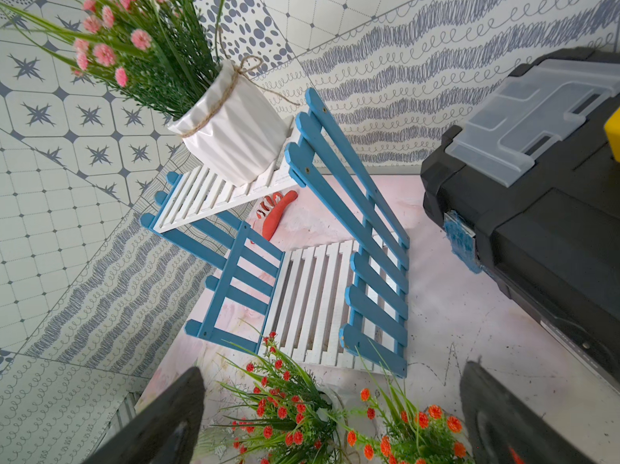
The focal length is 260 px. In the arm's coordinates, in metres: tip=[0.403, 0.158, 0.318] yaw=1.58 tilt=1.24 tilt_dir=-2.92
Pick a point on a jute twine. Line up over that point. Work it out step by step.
Jute twine: at (239, 73)
Where the gripper would land: (440, 432)
Offset right in the picture ~ -0.070 m
Offset up in the picture ~ 0.239 m
Picture right, in the arm's axes = (cos(yaw), sin(yaw)) = (cos(1.58), sin(1.58)) = (-0.009, 1.000)
Picture up, in the arm's axes = (-sin(yaw), cos(yaw)) = (-1.000, -0.009)
Move = offset right * picture right + offset up * picture up = -0.070 * (-0.009, 1.000) + 0.239 * (-1.000, -0.009) = (-0.238, -0.072) m
New position = tip + move = (0.403, 0.158) + (-0.238, -0.072) = (0.165, 0.086) m
Length of the move = sqrt((-0.238)**2 + (-0.072)**2) = 0.249 m
Already lined up (within 0.02 m)? 0.249 >= 0.02, so no
